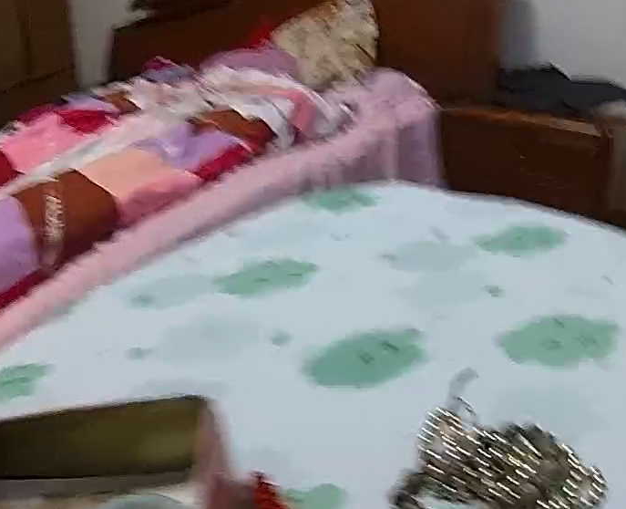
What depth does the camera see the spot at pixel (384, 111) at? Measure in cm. 158.9 cm from the camera.
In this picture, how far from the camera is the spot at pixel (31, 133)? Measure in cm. It's roughly 122.2 cm from the lens.
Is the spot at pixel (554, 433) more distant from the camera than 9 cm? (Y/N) Y
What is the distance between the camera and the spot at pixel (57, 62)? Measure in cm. Roughly 319.4 cm from the viewpoint.
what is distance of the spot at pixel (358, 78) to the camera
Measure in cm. 170.2 cm or so.
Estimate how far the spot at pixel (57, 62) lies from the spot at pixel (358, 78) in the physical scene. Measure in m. Estimated: 2.427 m.
